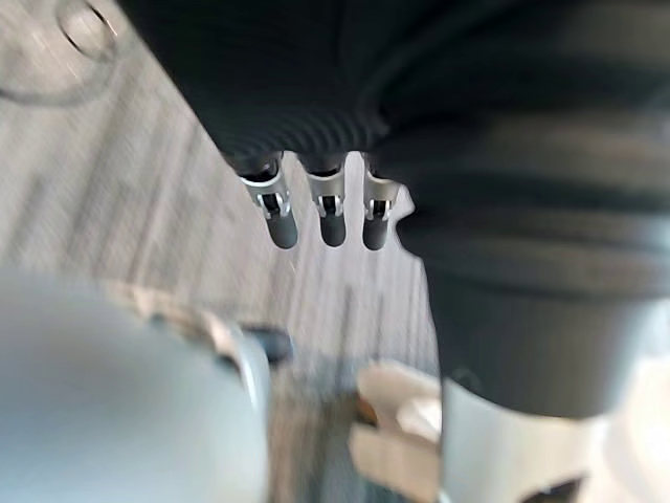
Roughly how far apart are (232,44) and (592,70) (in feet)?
0.179

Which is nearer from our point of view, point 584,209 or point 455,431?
point 584,209

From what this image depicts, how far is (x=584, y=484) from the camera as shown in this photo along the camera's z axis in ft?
0.272

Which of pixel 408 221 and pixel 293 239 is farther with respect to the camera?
pixel 293 239

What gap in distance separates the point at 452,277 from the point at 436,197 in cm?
1.6

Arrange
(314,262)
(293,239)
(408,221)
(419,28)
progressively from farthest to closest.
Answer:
(314,262)
(293,239)
(408,221)
(419,28)

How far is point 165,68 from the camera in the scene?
0.064 m

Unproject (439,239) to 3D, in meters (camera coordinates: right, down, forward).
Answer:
(0.019, -0.004, 0.061)

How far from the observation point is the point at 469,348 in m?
0.069

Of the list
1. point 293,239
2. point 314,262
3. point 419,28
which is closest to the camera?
point 419,28

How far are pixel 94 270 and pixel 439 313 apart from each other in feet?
1.756

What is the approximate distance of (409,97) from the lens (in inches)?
2.11

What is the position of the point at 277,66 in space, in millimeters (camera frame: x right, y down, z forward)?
(-12, -36, 58)

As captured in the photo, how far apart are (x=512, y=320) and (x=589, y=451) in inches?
1.93

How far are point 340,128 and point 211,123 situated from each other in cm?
3.2

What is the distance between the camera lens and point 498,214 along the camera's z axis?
0.054m

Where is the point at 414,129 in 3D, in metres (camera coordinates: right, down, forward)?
(0.013, -0.024, 0.056)

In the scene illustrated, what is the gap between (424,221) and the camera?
0.208ft

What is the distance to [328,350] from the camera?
54.1 centimetres

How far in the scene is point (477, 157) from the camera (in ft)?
0.164

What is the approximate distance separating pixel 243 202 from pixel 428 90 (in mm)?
538

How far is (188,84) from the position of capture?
0.066m
